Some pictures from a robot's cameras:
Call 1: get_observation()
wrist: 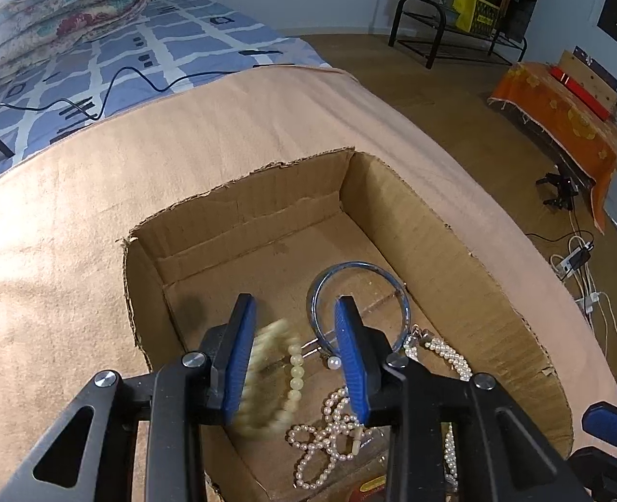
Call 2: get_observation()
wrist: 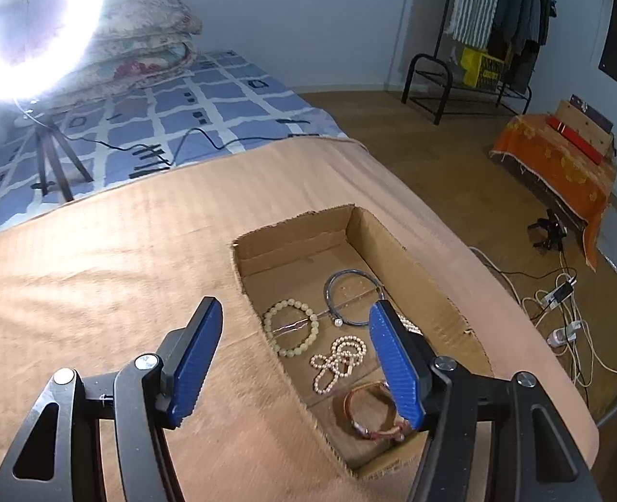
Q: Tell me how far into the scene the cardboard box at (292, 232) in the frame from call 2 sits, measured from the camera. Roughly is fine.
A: 34 centimeters.
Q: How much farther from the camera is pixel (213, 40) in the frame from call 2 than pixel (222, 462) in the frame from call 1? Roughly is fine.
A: 103 centimeters.
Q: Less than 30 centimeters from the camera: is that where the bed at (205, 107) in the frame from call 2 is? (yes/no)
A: No.
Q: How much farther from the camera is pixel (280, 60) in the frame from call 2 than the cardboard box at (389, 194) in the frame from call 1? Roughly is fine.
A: 122 centimeters.
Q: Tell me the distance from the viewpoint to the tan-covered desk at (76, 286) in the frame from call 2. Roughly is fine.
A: 29 centimeters.
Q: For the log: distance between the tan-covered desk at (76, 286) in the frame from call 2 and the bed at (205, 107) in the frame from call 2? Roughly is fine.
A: 58 centimeters.
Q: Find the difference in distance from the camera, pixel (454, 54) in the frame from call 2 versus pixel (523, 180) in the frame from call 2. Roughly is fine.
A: 37 centimeters.
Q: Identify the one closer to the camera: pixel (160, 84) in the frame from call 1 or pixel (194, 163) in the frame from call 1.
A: Pixel (194, 163) in the frame from call 1.
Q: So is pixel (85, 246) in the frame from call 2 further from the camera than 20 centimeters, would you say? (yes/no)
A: Yes.
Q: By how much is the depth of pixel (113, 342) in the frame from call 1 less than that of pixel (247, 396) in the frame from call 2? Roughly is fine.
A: 9 centimeters.
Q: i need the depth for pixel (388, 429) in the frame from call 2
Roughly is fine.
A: 24 centimeters.
